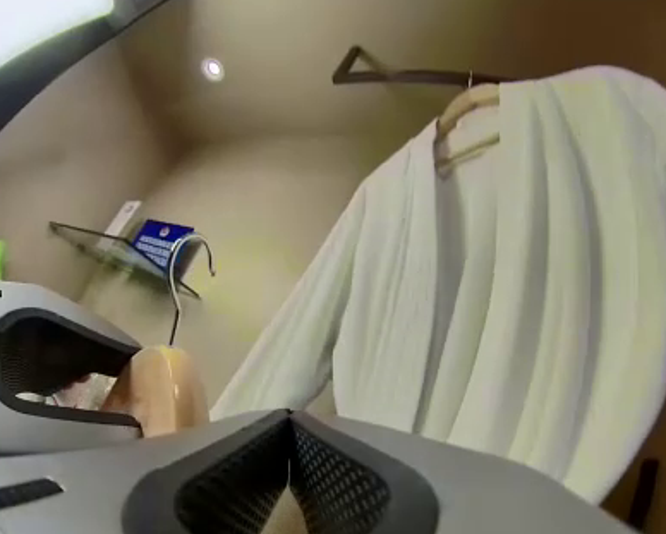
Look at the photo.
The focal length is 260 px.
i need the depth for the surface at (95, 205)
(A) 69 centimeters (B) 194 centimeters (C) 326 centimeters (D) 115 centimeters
A
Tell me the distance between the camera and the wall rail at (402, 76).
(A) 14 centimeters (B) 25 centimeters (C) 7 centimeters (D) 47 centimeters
D
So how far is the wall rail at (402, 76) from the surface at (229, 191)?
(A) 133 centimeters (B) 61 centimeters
B
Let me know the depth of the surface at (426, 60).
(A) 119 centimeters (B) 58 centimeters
B
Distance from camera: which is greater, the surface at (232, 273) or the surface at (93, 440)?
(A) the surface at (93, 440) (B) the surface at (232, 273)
B
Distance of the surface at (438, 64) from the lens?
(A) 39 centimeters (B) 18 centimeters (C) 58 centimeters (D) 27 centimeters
C
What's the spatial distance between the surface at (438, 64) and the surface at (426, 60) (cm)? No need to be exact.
3 centimeters
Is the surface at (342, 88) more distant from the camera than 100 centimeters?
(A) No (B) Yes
A
